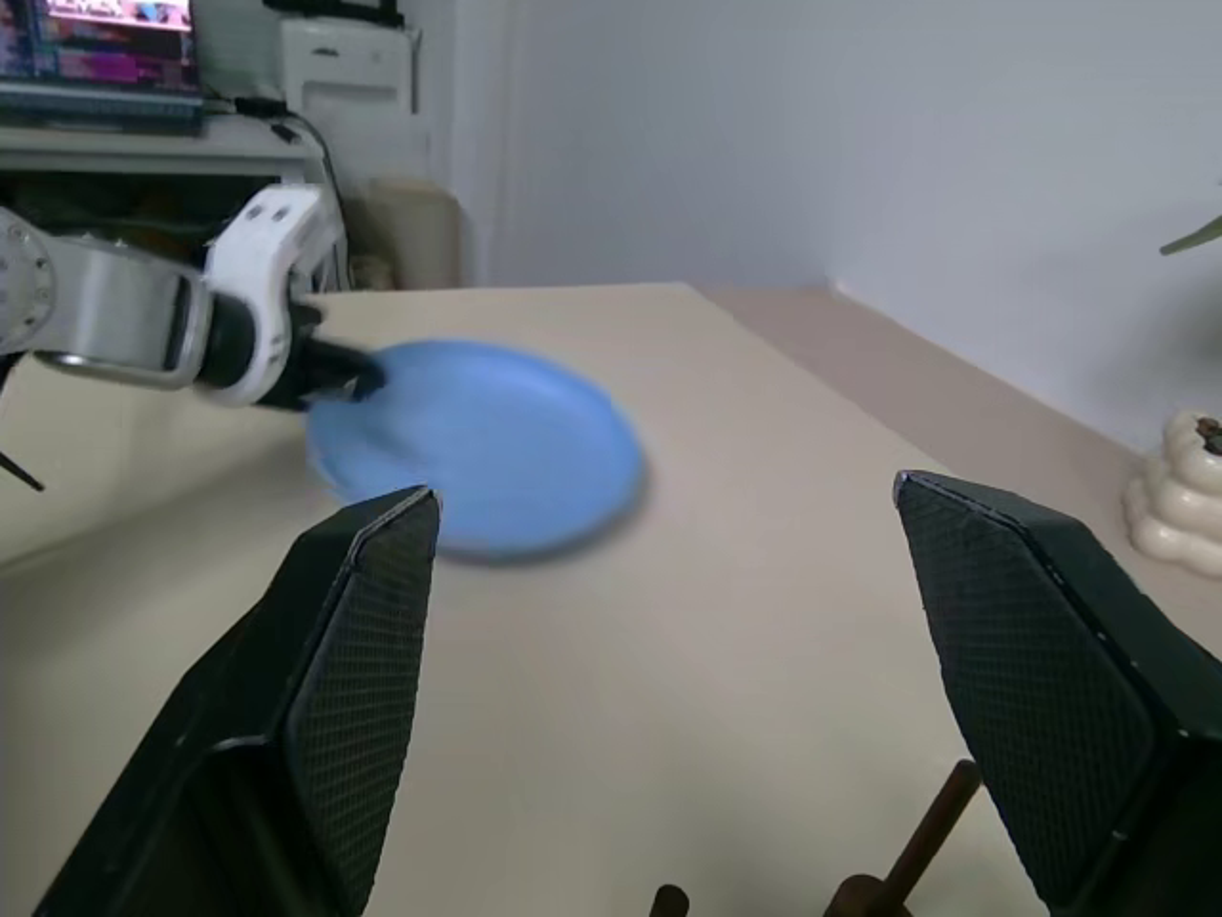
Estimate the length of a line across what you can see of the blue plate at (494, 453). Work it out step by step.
Physical span ≈ 19.9 cm
Opposite edges: (310, 408), (639, 490)
Span in pixels = √((639 - 310)² + (490 - 408)²) = 339 px
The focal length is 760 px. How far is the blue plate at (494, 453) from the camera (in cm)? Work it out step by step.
Depth = focal length · physical span / span in pixels = 760 · 19.9 / 339 = 44.6 cm
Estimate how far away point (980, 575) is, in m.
0.08
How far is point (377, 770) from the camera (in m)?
0.07
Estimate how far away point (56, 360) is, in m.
0.30
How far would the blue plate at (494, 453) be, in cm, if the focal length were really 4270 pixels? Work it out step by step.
Depth = focal length · physical span / span in pixels = 4270 · 19.9 / 339 = 250.7 cm
